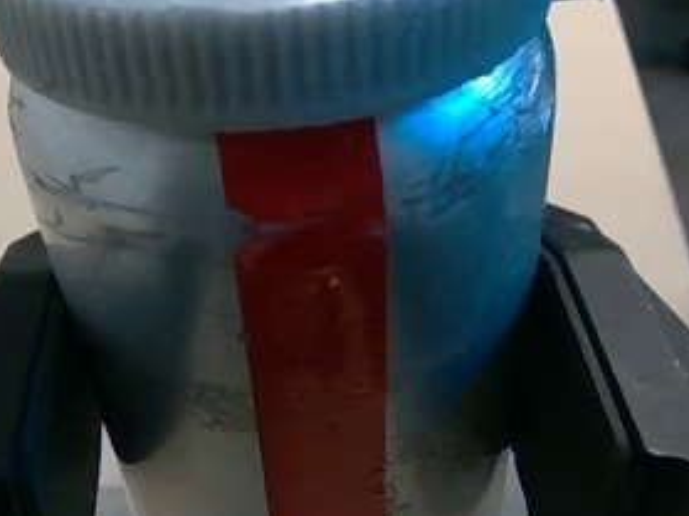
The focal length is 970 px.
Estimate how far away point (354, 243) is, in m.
0.084
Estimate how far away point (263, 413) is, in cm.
9.7
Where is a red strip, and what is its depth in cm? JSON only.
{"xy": [309, 183], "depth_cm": 8.1}
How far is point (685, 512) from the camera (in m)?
0.078
